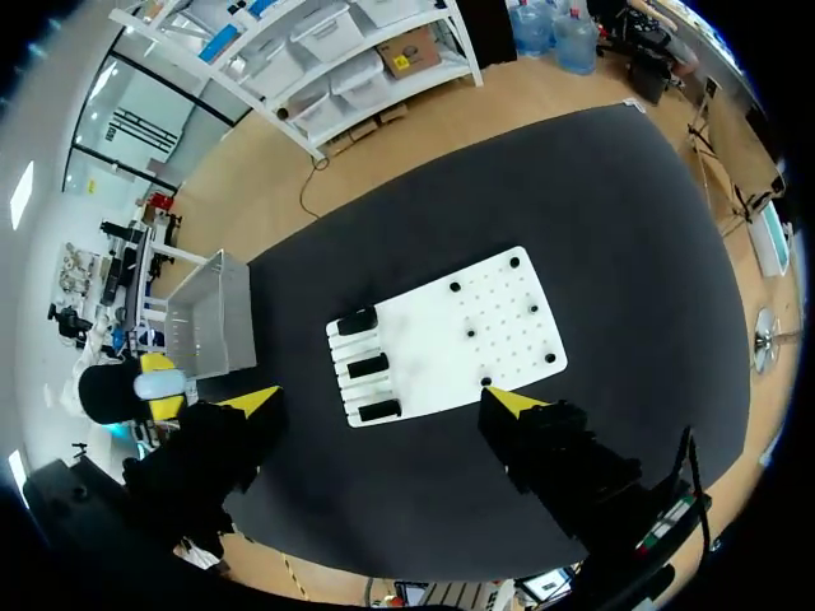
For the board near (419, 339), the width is 15.8 centimeters.
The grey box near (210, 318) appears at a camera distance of 56.9 centimeters.
